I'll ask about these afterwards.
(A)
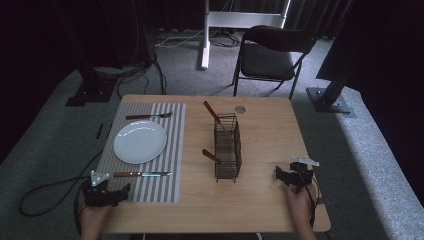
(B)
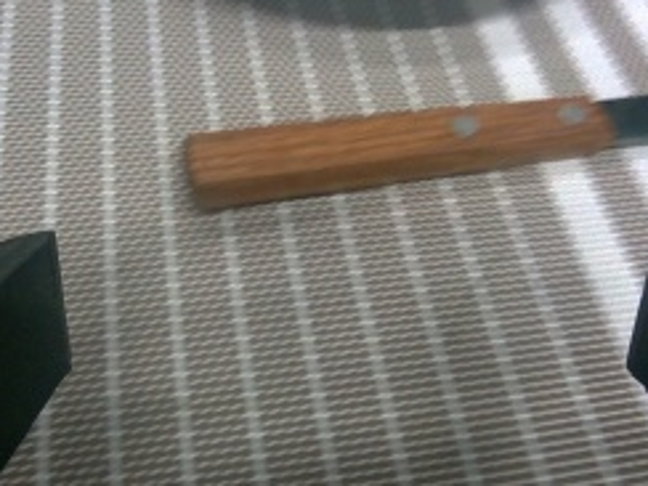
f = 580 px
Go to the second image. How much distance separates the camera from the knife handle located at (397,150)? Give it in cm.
12.9
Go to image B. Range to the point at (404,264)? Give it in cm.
12.6
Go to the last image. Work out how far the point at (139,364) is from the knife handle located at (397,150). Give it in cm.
7.1
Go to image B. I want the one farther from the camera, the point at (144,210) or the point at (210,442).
point at (144,210)
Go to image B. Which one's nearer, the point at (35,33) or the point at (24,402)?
point at (24,402)
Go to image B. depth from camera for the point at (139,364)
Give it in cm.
11.1
